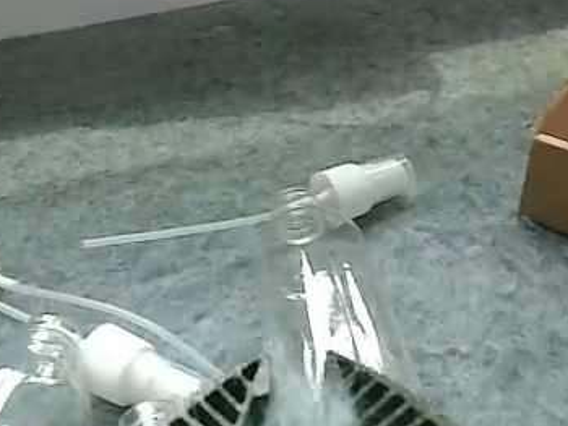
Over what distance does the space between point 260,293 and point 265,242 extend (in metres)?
0.029

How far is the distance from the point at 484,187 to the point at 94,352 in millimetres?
181

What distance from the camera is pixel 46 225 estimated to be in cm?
30.7

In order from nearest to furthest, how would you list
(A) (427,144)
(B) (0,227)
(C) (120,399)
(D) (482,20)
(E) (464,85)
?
(C) (120,399), (B) (0,227), (A) (427,144), (E) (464,85), (D) (482,20)

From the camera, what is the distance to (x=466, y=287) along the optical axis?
27.4 centimetres

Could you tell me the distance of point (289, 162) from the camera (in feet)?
1.107

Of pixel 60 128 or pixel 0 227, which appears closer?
pixel 0 227

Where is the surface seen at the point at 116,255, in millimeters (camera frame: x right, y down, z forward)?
(-66, 17, 292)

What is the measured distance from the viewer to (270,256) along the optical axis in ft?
0.948

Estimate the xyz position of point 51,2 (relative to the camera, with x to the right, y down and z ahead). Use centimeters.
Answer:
(-13.0, -11.8, 42.7)

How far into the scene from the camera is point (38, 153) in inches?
13.67

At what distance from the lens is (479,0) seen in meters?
0.455

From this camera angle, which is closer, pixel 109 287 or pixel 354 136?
pixel 109 287

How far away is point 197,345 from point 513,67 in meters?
0.243

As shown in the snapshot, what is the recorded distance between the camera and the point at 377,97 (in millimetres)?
378

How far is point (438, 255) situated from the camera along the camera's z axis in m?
0.288

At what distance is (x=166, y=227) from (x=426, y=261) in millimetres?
107

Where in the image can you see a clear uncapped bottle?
[328, 295]
